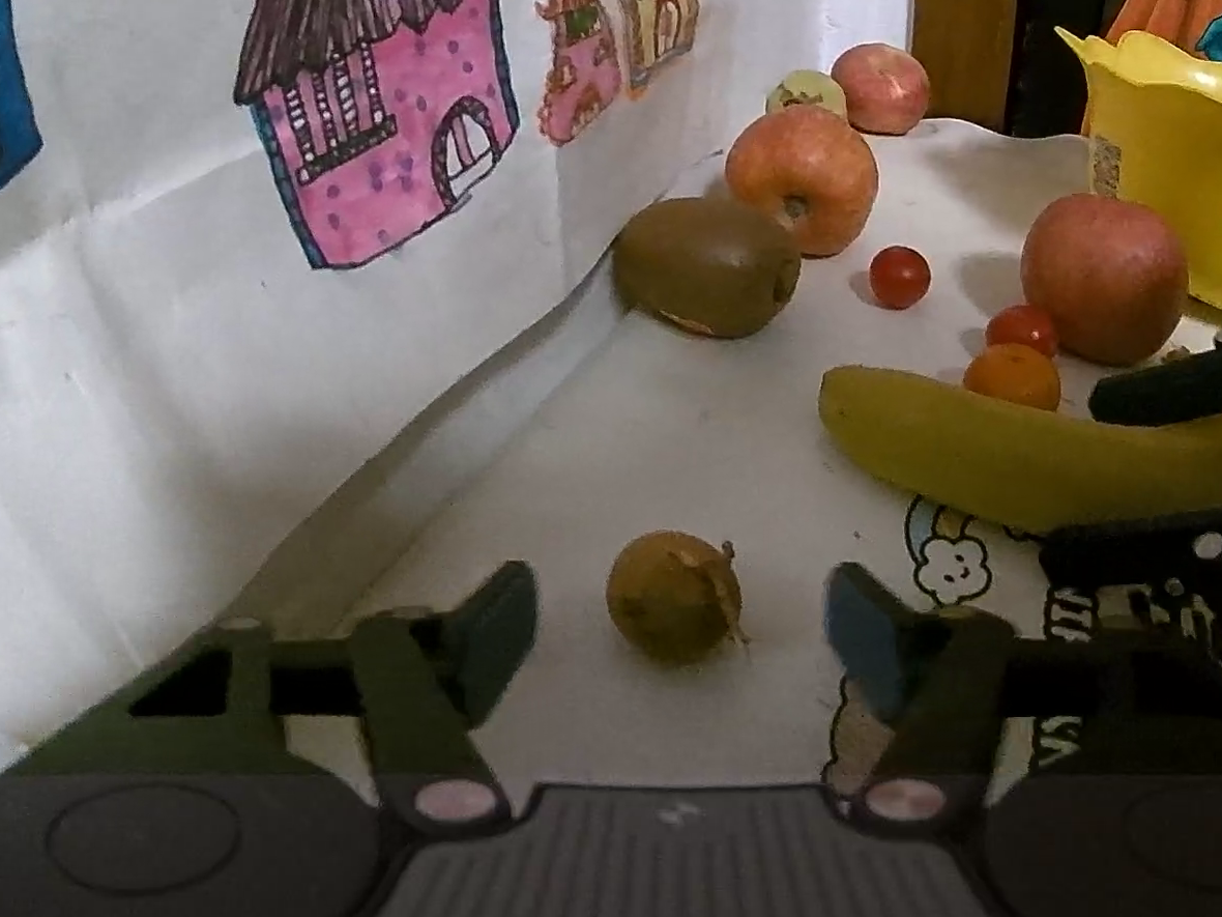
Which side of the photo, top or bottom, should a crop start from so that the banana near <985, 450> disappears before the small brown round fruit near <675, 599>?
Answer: top
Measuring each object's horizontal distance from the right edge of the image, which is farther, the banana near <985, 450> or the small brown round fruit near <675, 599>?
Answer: the small brown round fruit
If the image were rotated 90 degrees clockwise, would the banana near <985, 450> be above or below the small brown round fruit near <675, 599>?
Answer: below
